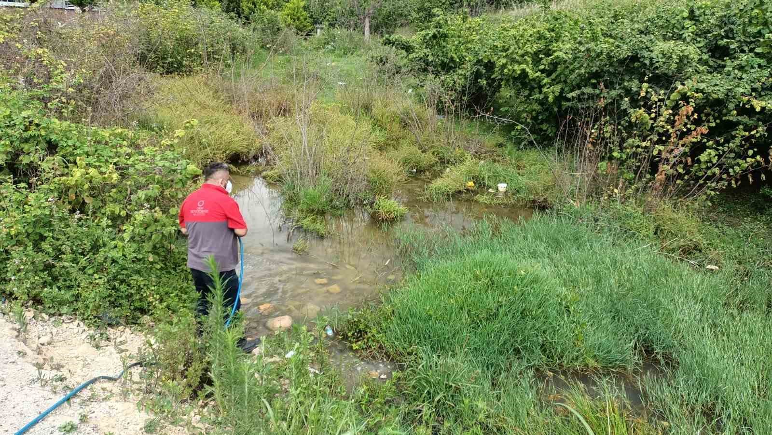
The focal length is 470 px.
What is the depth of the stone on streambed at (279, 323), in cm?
460.2
